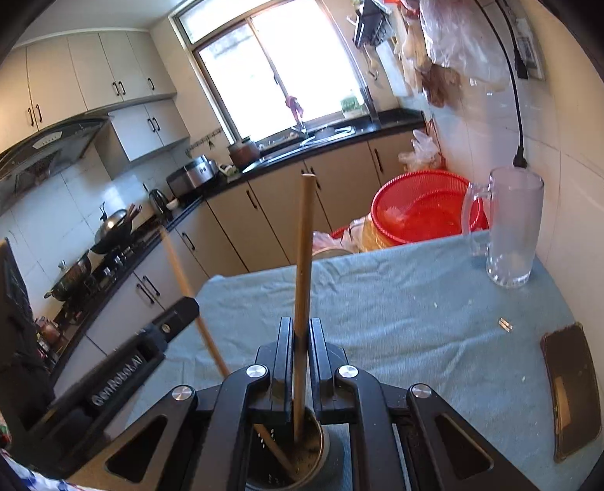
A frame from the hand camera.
Going by depth from the camera, is the surface at x=268, y=183 the nearer one relative to the surface at x=159, y=385? Reply YES or NO.

NO

The surface at x=419, y=92 or the surface at x=441, y=312, which one's closer? Answer in a sentence.

Between the surface at x=441, y=312 and the surface at x=419, y=92, the one closer to the camera is the surface at x=441, y=312.

What depth does the camera see the surface at x=321, y=72 at? Answer in a sentence.

The surface at x=321, y=72 has a depth from the camera of 1433 mm.

How far is the surface at x=419, y=92 to the surface at x=321, y=72? Answer in a sentence.

The distance separating the surface at x=419, y=92 and the surface at x=321, y=72 is roughly 1126 mm.

